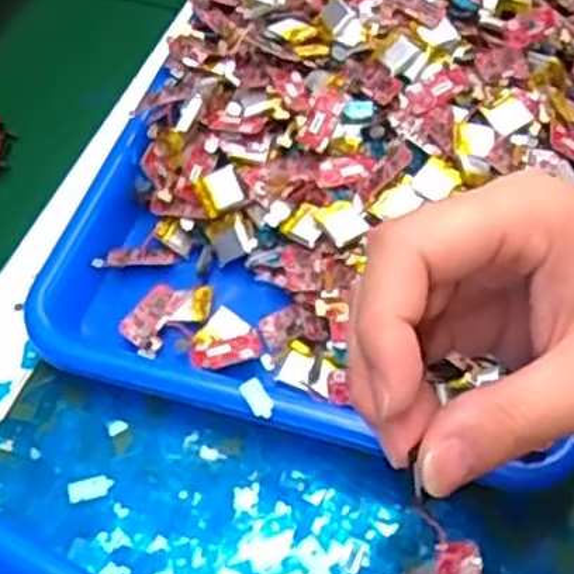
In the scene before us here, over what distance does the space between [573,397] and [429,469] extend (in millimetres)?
43

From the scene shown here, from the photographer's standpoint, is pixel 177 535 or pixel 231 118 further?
pixel 231 118

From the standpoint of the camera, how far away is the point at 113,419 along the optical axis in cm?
40.0

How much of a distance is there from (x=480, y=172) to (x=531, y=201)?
0.531ft

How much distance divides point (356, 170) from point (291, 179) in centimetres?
3.1

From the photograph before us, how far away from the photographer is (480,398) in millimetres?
228

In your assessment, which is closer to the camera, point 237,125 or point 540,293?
point 540,293

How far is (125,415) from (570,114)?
0.262m

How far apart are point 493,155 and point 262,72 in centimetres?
11.9

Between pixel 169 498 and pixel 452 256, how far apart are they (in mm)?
206

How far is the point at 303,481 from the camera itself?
376 millimetres

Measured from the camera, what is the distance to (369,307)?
21.9 cm

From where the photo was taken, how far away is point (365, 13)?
43.9cm

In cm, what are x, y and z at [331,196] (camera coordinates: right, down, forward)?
(2.2, -4.4, 41.2)

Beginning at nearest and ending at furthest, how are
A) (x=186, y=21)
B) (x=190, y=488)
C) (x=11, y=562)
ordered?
(x=11, y=562) → (x=190, y=488) → (x=186, y=21)

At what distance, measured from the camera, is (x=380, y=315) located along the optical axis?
218 millimetres

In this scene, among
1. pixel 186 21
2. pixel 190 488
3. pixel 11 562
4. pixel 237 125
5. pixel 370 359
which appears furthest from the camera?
pixel 186 21

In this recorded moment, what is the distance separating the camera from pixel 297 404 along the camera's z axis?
36.9 cm

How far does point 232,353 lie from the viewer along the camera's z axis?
39.1 cm

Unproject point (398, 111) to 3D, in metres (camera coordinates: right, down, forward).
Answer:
(0.055, -0.086, 0.413)

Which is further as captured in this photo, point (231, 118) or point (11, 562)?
point (231, 118)

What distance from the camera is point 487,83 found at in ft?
1.363

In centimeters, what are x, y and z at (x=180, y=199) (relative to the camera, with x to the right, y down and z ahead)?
(-5.0, -4.3, 42.0)
